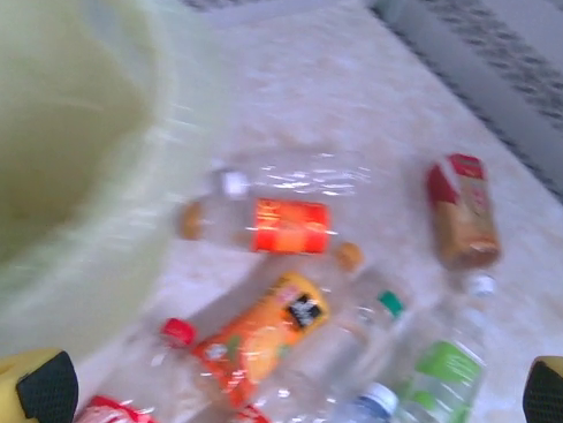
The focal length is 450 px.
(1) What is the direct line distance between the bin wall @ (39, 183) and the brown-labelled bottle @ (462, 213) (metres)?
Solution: 0.444m
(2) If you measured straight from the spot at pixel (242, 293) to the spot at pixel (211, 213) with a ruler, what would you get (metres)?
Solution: 0.099m
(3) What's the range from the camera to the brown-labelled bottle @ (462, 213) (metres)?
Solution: 0.529m
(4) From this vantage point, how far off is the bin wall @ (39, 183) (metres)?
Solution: 0.390m
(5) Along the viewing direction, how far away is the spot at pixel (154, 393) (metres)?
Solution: 0.399m
